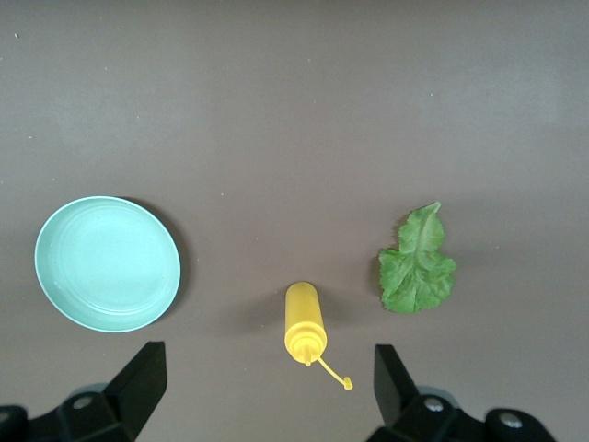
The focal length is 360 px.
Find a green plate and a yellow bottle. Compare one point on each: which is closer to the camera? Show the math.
Green plate: pixel (108, 262), depth ≈ 51.0 cm
Yellow bottle: pixel (305, 322), depth ≈ 39.2 cm
Compare the depths: 39.2 < 51.0
Closer: yellow bottle
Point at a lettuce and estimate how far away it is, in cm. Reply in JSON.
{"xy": [417, 262], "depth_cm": 51.4}
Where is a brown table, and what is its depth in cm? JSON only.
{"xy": [294, 110], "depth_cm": 48.0}
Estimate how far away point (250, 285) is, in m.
0.53
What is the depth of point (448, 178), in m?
0.51
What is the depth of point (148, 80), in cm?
46.7
